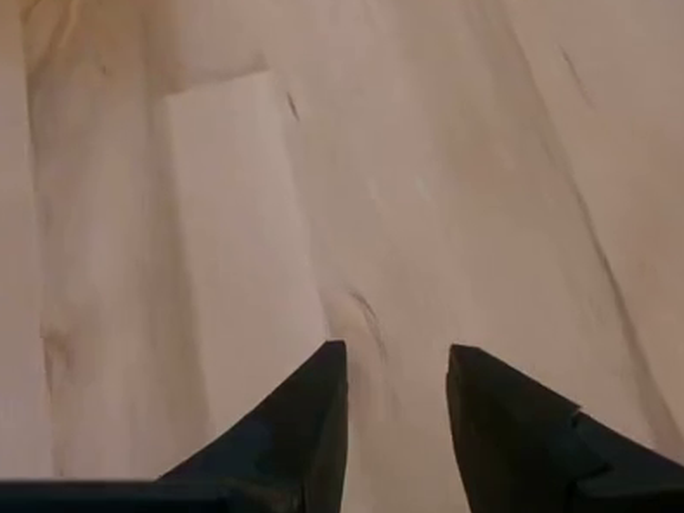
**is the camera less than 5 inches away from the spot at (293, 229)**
no

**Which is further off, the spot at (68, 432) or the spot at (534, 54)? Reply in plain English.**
The spot at (534, 54) is the more distant one.

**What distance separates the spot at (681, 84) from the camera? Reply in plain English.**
The camera is 7.8 inches from the spot at (681, 84).

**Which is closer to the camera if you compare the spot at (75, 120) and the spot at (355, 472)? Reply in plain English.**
The spot at (355, 472) is in front.

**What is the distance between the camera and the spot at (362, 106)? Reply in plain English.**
That's 8.0 inches.

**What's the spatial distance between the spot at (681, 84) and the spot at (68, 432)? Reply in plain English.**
It's about 9.4 inches.

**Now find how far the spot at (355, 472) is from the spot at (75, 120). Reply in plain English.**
Around 6.4 inches.

